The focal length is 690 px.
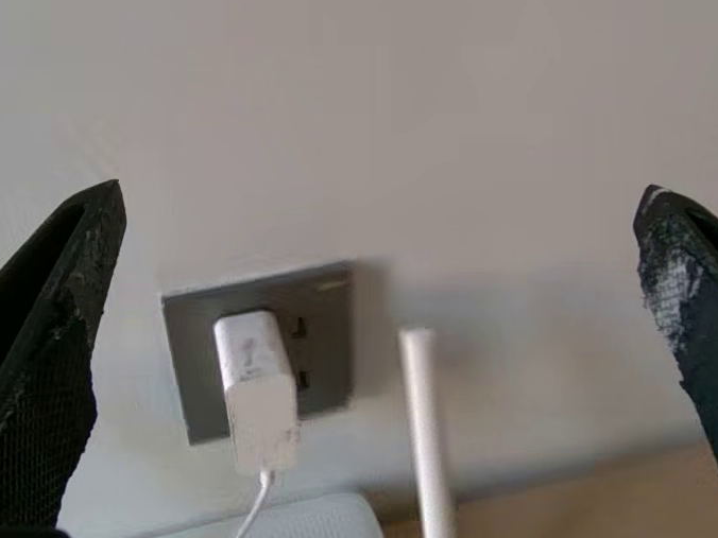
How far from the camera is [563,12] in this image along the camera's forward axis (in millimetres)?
290

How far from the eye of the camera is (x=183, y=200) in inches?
11.17

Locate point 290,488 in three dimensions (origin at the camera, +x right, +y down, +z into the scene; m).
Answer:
(-0.039, 0.122, 0.387)

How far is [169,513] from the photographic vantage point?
36.7 centimetres

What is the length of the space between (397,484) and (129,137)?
0.846ft

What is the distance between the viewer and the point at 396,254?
327 millimetres

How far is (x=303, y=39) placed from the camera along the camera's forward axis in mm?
265

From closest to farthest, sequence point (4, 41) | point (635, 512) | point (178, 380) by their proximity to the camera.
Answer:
point (4, 41) < point (178, 380) < point (635, 512)

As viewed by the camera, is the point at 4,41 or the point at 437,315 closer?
the point at 4,41

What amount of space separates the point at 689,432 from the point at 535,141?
0.268m

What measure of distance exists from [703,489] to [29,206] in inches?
17.37

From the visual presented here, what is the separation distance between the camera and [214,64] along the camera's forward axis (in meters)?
0.260

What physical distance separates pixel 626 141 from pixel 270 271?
7.10 inches

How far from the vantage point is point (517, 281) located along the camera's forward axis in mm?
359

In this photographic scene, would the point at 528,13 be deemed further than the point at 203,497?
No

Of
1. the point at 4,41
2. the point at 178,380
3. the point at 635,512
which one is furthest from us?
the point at 635,512

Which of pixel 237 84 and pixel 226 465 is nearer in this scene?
pixel 237 84

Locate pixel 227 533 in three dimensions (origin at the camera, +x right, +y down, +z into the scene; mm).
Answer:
(-75, 148, 389)

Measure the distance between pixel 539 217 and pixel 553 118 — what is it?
0.050 meters

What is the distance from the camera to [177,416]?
33.7 cm

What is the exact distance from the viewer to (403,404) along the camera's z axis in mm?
382

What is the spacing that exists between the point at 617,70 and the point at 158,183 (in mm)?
209

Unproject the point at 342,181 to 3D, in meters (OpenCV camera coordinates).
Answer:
(-0.008, -0.038, 0.301)
